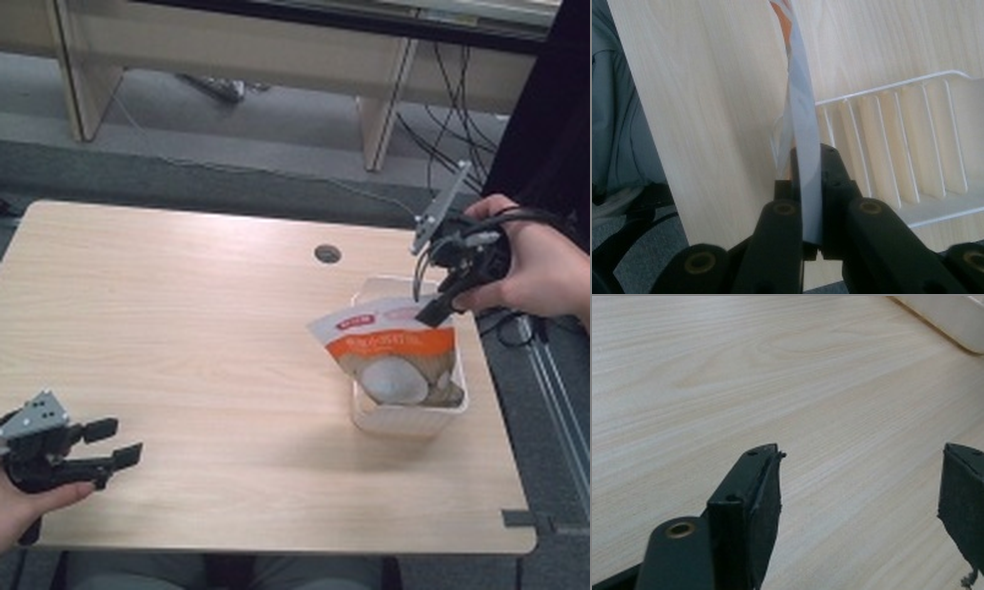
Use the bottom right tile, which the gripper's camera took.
What is the distance between the camera and point [902, 394] in inches? Just the number.
10.5
Point [598, 479] is how far from the camera in inches? Just the number.
6.7
From point [699, 415], how far is the tray near [960, 308] in inches? Just the number.
11.2
What distance separates the tray near [960, 308] from the camera in inches? Just the number.
12.7
Estimate depth: point [908, 482]. I need it in inches. Just the number.
8.0
Estimate the depth separation of point [848, 311] relative to point [679, 333]. I need it in inches. Just the number.
3.4
At what distance from the camera does point [670, 365] appear in inches? Just the number.
9.3
